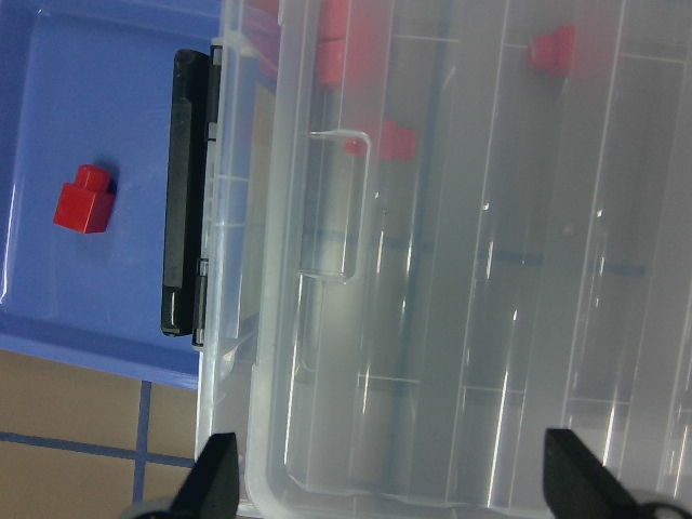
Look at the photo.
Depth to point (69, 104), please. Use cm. 45.5 cm.
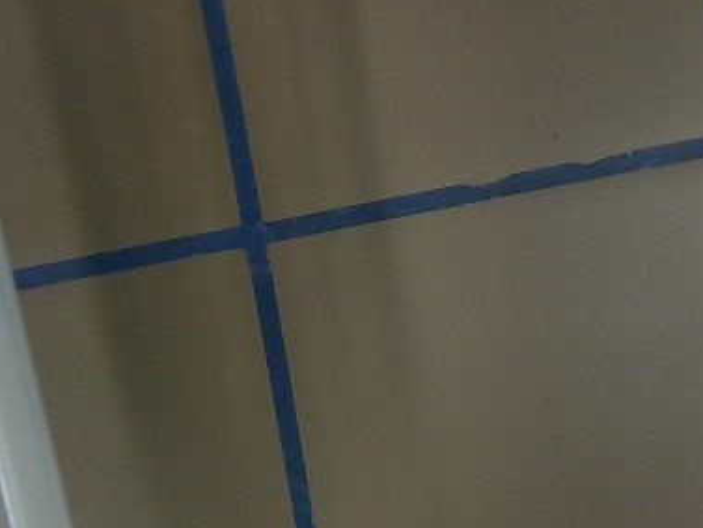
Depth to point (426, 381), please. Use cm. 43.4 cm.
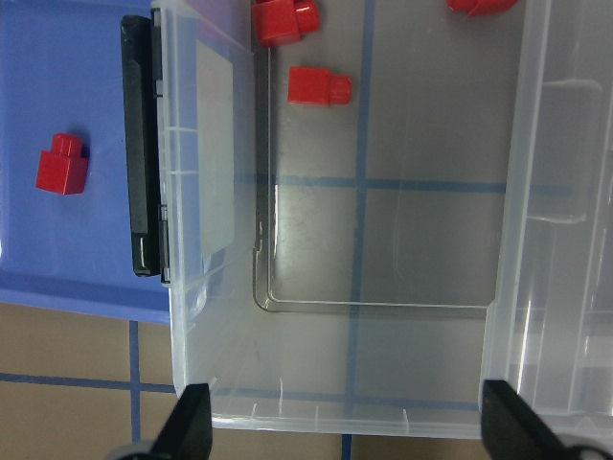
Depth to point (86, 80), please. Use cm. 44.8 cm.
